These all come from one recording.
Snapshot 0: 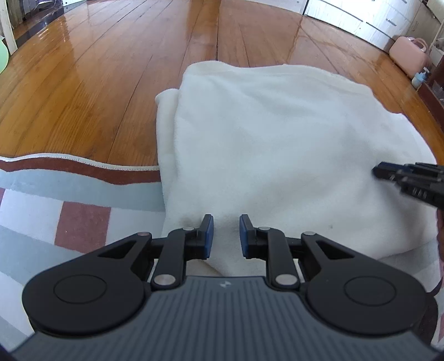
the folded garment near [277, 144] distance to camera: 20.7 centimeters
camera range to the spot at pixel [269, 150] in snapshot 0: 20.3 centimeters
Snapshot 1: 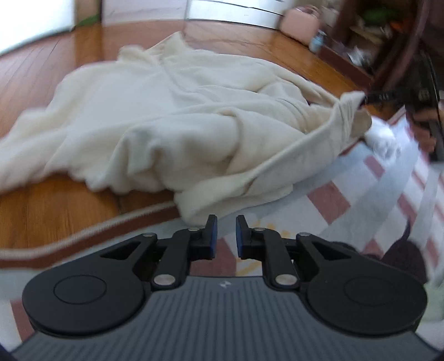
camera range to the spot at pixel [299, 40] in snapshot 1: 100.8 centimeters
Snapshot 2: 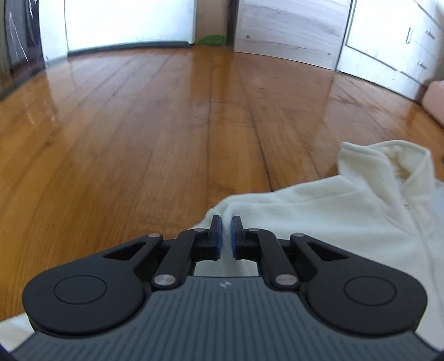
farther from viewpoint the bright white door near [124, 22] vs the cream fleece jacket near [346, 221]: The bright white door
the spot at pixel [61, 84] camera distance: 38.5 centimeters
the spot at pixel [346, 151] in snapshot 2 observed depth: 21.8 centimeters
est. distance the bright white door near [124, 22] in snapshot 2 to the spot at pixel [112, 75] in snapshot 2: 48.6 centimeters
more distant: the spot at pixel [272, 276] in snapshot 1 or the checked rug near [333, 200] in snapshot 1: The checked rug near [333, 200] in snapshot 1
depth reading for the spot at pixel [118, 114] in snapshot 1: 25.9 centimeters
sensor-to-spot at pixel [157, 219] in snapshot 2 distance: 15.8 centimeters
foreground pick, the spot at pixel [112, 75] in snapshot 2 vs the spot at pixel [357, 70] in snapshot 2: The spot at pixel [112, 75] in snapshot 2
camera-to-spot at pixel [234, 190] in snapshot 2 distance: 18.6 centimeters
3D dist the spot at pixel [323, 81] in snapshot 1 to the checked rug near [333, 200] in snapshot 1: 54.4 centimeters
